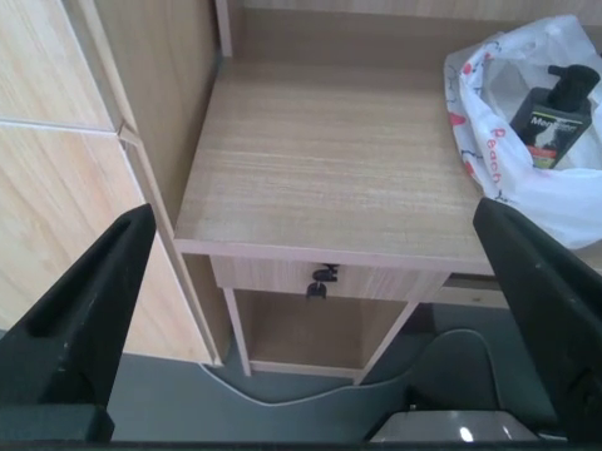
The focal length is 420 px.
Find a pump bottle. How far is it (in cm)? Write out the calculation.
Position in the image: (557, 113)
Opposite edges: (531, 90), (582, 133)
Apparent span = √((582 − 531)² + (133 − 90)²) = 67 px
Actual span ≈ 6.8 cm
Depth = focal length × actual span ÷ apparent span = 420 × 6.8 ÷ 67 = 42.6 cm
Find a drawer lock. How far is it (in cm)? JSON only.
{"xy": [317, 281], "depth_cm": 48.5}
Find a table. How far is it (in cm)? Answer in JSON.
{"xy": [311, 163], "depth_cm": 50.3}
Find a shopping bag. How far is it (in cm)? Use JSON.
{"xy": [552, 188], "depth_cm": 39.4}
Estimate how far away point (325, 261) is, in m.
0.448
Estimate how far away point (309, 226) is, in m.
0.453
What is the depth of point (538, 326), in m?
0.099
